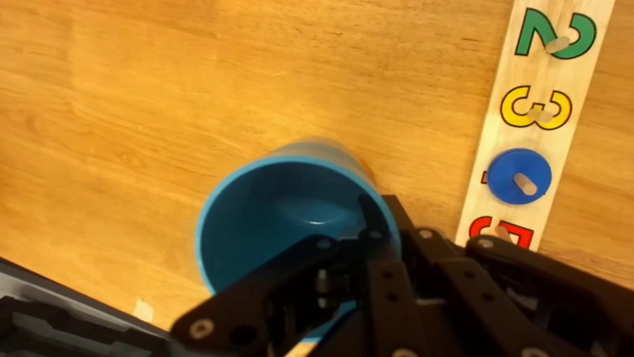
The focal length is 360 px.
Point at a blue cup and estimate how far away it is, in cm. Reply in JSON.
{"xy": [289, 214], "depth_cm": 21.7}
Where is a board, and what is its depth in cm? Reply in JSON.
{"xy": [555, 31], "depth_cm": 22.4}
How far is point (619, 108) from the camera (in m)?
0.233
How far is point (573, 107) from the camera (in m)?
0.230
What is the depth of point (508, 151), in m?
0.241
